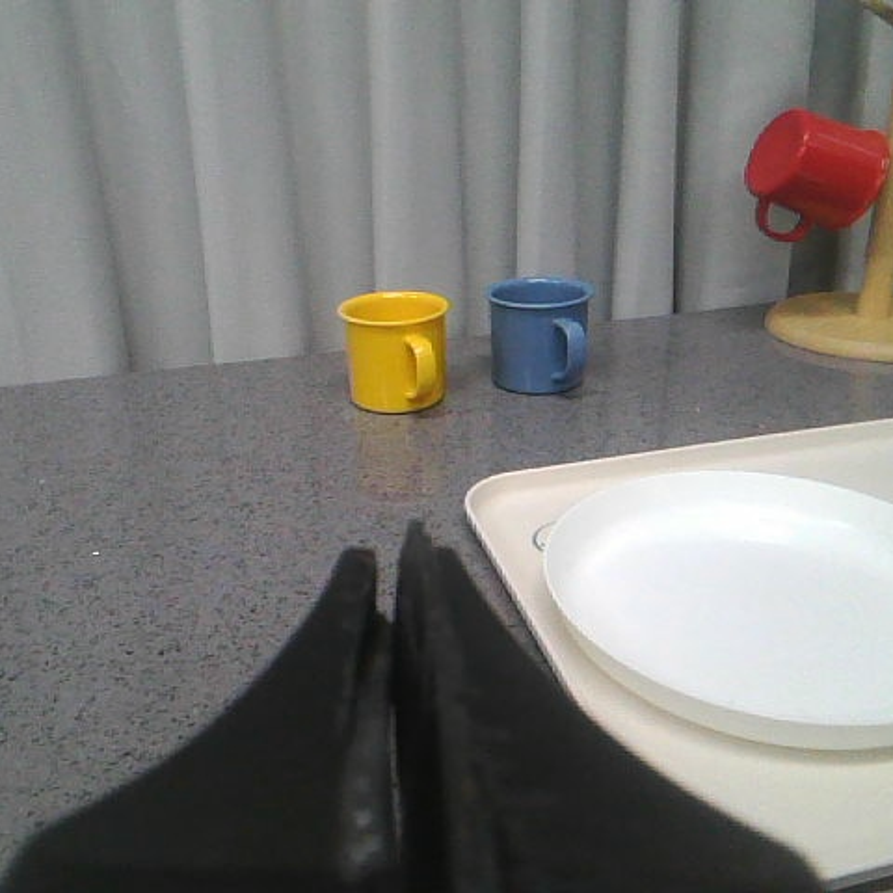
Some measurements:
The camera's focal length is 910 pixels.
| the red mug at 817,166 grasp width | 10 cm |
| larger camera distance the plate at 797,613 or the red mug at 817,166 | the red mug |
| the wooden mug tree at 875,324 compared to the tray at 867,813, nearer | the tray |
